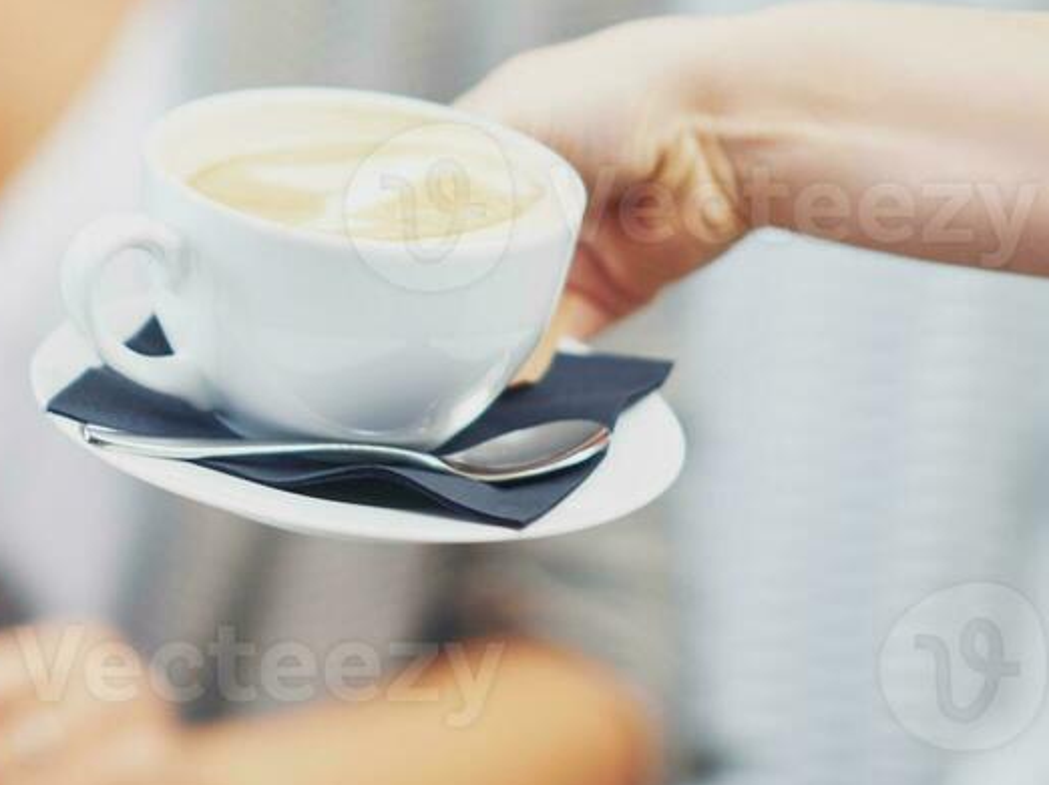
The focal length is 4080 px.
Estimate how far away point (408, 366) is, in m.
0.91
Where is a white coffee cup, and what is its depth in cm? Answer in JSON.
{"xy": [336, 282], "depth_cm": 90.8}
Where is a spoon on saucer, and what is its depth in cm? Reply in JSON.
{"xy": [451, 462], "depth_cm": 90.6}
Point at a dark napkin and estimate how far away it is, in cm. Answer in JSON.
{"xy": [388, 480], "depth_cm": 90.4}
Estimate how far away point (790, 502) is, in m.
1.63
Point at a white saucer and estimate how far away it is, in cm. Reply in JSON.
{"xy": [364, 520], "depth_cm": 88.8}
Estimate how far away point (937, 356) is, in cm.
161.9
